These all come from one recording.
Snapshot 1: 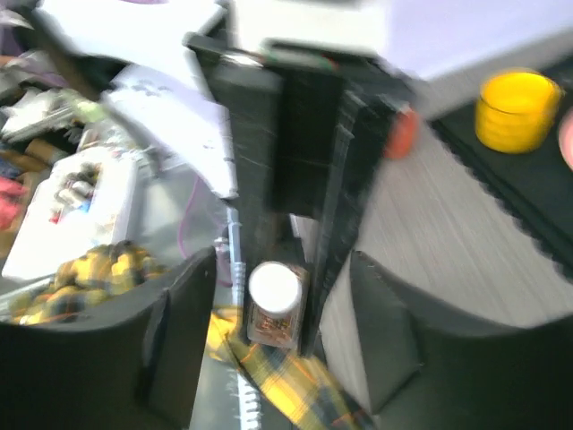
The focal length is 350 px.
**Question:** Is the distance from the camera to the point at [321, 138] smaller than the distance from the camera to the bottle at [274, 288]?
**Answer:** no

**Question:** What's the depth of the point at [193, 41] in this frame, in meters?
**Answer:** 0.25

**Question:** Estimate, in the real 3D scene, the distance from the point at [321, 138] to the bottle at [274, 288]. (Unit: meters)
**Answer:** 0.07

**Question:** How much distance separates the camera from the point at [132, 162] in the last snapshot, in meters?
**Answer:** 0.82

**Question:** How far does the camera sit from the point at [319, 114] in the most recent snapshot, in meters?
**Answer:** 0.15

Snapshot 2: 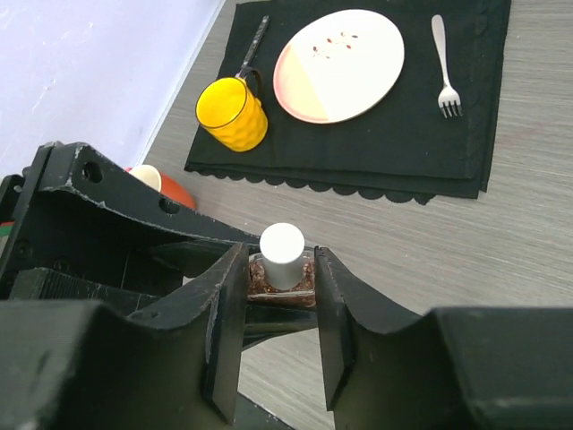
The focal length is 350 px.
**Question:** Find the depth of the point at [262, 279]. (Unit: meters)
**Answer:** 0.15

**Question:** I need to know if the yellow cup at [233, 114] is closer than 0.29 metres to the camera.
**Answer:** no

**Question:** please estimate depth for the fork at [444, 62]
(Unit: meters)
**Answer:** 0.49

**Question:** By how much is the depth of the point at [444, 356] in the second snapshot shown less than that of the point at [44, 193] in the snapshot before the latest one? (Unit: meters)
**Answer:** 0.76

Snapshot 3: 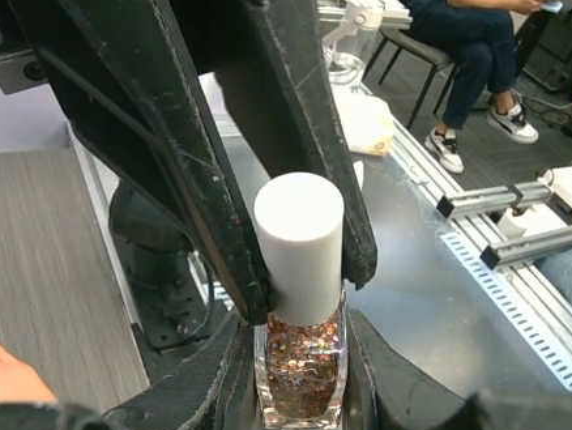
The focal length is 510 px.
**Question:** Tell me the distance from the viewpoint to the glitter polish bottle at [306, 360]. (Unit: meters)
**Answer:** 0.11

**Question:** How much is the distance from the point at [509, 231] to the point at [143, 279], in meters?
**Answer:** 0.58

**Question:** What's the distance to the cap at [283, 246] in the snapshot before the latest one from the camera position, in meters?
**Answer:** 0.12

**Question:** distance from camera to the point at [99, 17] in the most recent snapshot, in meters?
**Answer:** 0.08

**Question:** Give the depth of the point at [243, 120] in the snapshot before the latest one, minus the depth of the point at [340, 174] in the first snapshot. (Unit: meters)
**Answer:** 0.36

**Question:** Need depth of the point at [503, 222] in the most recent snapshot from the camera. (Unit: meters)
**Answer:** 0.83

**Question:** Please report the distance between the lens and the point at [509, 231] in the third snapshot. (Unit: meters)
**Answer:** 0.82

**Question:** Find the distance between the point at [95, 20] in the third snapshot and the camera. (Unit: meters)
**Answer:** 0.08

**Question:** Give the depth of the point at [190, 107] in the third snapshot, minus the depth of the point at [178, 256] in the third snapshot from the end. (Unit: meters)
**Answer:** -0.56

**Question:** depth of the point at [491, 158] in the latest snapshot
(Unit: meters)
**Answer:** 2.74

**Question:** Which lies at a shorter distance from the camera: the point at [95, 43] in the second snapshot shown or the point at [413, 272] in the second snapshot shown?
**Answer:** point at [413, 272] in the second snapshot shown

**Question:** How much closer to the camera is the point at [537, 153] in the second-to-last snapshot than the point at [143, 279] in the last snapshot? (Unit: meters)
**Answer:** 0.13

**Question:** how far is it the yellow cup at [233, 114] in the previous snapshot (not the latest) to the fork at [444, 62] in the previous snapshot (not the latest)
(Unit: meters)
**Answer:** 0.31

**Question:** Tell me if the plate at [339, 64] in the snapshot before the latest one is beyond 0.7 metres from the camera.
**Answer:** no

